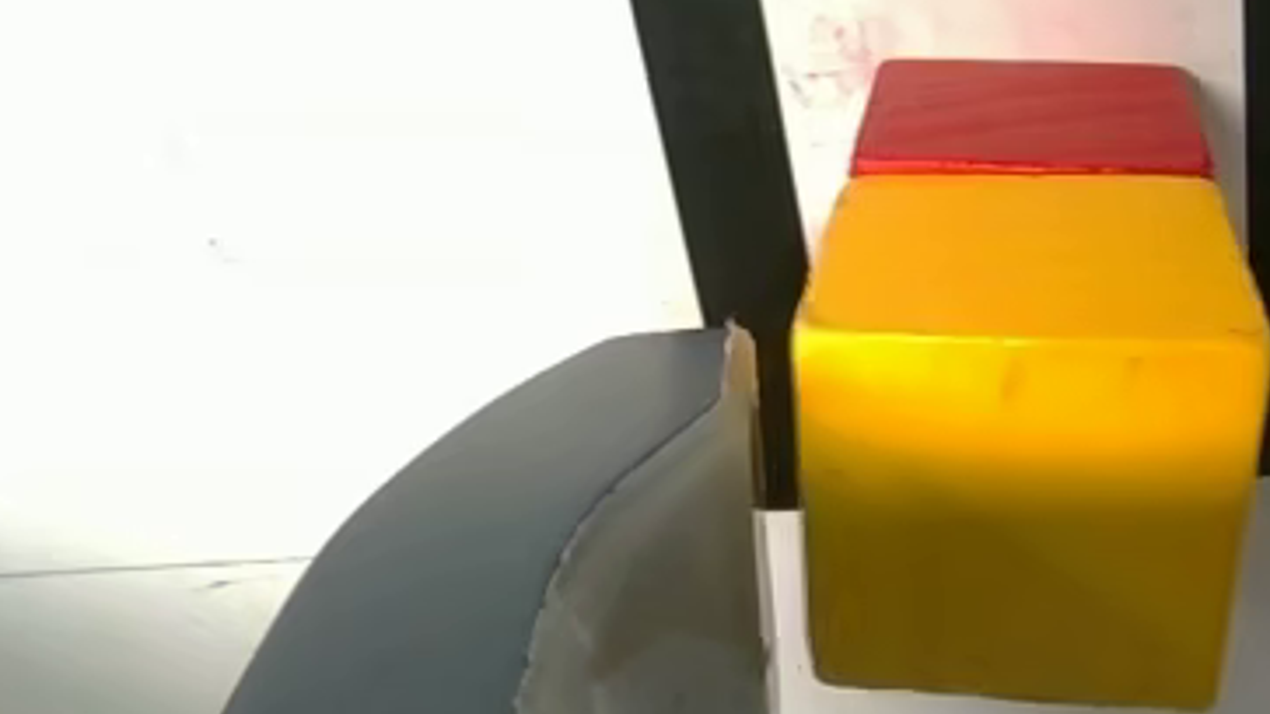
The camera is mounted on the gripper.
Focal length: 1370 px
Q: Checking: how far is the yellow cube at [1030, 355] from my camera right now? I need it in m.
A: 0.113
Q: How wide is the yellow cube at [1030, 355] from the gripper's point of view? I need it in m.
A: 0.039
